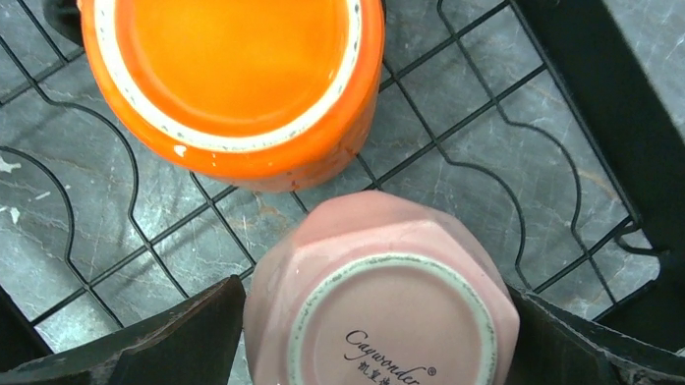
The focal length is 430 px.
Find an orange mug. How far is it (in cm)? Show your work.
Pixel: (239, 81)
Opposite edges: (103, 95), (375, 95)
Size in the image = 375 − 103 = 272 px
Real size ≈ 7.3 cm
Distance = focal length × real size ÷ size in the image = 430 × 7.3 ÷ 272 = 11.5 cm
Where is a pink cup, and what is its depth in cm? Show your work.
Pixel: (380, 314)
Opposite edges: (244, 330), (517, 330)
Size in the image = 517 − 244 = 273 px
Real size ≈ 6.7 cm
Distance = focal length × real size ÷ size in the image = 430 × 6.7 ÷ 273 = 10.6 cm
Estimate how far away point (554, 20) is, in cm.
18.6
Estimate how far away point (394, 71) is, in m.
0.22
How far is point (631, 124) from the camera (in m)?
0.18
